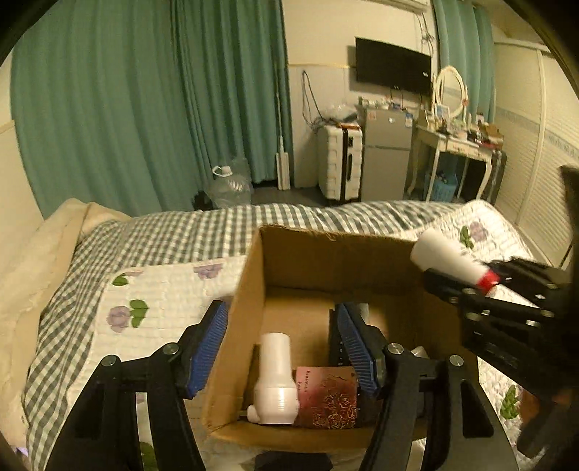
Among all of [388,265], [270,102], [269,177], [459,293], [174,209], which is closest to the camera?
[459,293]

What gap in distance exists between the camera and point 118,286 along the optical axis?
0.27 meters

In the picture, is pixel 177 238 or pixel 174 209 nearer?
pixel 177 238

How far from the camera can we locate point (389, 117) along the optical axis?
1.37 metres

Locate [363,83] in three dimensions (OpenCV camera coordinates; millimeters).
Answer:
(638, -1305, 1516)

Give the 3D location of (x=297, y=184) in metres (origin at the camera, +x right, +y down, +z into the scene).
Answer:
(0.076, -0.500, 2.146)

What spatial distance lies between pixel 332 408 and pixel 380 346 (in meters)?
0.17

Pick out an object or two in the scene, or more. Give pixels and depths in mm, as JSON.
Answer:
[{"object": "white container", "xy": [276, 377], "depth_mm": 183}]

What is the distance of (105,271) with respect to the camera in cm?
30.3

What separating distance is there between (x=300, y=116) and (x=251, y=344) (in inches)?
75.91

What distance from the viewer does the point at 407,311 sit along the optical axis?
0.26 m

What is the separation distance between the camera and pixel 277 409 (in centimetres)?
15.6

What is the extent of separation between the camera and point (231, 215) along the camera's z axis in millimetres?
420

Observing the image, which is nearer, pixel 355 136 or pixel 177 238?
pixel 177 238

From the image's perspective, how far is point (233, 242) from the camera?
1.180 ft

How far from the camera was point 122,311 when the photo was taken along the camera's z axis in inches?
9.54

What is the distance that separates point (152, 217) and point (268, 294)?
1.119 ft

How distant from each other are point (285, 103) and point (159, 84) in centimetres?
105.2
